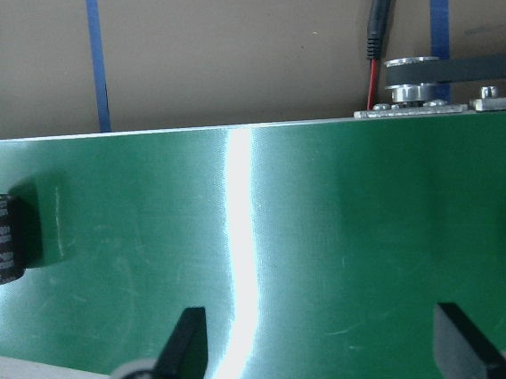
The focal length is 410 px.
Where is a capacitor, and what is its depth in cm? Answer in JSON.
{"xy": [11, 241], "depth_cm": 25.2}
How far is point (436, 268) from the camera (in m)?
0.19
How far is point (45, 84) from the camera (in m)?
0.33
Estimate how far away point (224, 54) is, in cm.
27.7
